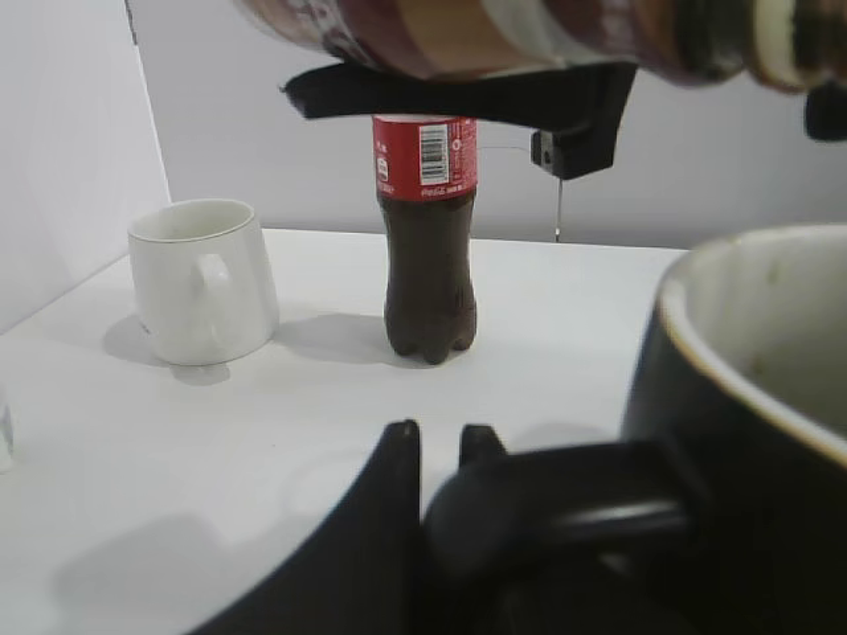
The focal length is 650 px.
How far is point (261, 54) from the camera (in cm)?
61.2
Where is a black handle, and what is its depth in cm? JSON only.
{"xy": [556, 508], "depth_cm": 6.8}
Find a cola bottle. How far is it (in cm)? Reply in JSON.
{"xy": [430, 238], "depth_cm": 39.4}
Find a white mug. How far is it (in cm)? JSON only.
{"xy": [203, 281], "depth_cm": 40.1}
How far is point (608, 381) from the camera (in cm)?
40.5
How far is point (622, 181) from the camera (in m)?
0.614
